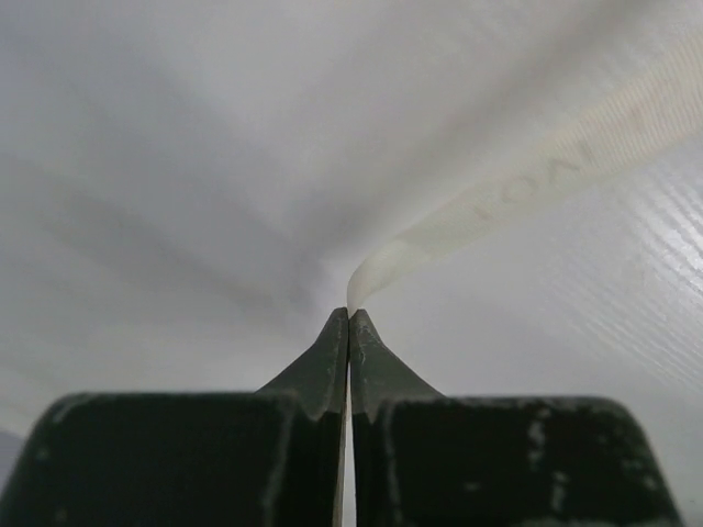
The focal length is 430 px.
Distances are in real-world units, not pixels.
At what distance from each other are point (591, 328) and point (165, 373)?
0.199 metres

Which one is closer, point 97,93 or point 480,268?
point 97,93

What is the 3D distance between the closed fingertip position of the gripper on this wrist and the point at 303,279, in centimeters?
2.9

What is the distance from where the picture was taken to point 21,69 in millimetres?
130

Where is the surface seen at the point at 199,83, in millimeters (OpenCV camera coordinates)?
(-46, -53, 129)

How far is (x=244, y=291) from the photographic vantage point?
17.7 centimetres

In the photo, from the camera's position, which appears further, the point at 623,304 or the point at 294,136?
the point at 623,304

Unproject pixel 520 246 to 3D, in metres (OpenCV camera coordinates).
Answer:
(0.061, -0.005, 0.154)

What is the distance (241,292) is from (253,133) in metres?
0.069

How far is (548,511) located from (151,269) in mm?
175

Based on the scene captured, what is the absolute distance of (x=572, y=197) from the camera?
5.58 inches

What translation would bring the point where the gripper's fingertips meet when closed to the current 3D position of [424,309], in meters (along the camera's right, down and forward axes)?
(0.031, 0.003, 0.026)

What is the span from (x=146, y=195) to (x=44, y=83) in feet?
0.143

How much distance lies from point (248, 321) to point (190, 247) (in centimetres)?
4.2

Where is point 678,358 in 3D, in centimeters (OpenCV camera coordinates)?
(14.1, 4.3, 18.2)

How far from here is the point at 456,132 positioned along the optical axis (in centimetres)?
13.2

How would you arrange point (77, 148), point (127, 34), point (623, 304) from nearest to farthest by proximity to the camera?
point (127, 34) → point (77, 148) → point (623, 304)

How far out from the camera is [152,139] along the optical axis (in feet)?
0.461

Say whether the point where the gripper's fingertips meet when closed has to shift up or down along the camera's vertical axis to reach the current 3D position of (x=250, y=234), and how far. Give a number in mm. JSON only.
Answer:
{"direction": "up", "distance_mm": 27}

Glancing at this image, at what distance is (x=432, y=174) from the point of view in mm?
140

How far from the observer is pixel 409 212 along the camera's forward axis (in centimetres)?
15.0

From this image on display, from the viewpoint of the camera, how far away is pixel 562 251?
0.155 m

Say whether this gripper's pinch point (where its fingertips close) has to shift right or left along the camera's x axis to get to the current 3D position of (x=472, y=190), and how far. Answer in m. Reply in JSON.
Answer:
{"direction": "right", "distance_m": 0.042}

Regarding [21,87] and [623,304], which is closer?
[21,87]

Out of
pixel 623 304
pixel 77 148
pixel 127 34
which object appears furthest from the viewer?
pixel 623 304

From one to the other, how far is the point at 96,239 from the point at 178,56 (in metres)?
0.083

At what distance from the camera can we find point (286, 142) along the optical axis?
0.138 metres
